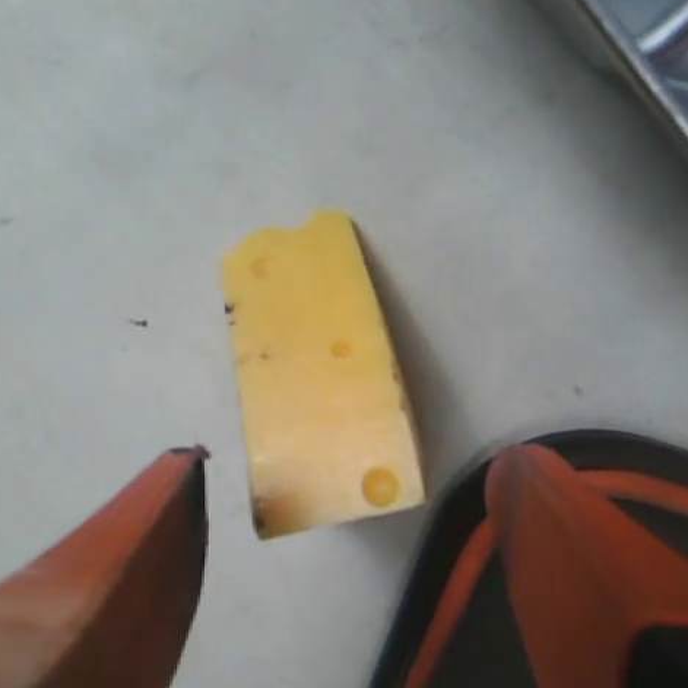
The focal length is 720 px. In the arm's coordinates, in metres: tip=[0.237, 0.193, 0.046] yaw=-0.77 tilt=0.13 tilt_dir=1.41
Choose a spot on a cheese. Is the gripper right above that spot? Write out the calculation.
Cheese: at (329, 431)
Spot straight below the gripper: (365, 437)
Error right in the picture ≈ -0.007 m
Error up in the picture ≈ 0.000 m
Picture right, in the arm's axes = (cos(yaw), sin(yaw)) = (cos(-0.77), sin(-0.77)) = (0.718, -0.696)
Picture up, in the arm's axes = (-sin(yaw), cos(yaw)) = (0.696, 0.718)
Move = error right × picture right + error up × picture up = -0.007 × (0.718, -0.696) + 0.000 × (0.696, 0.718) = (-0.005, 0.005) m
New position = tip + move = (0.237, 0.193) + (-0.005, 0.005) = (0.232, 0.198) m
Length of the move = √((-0.005)² + 0.005²) = 0.007 m
Lined up (within 0.02 m)? 0.007 < 0.02, so yes
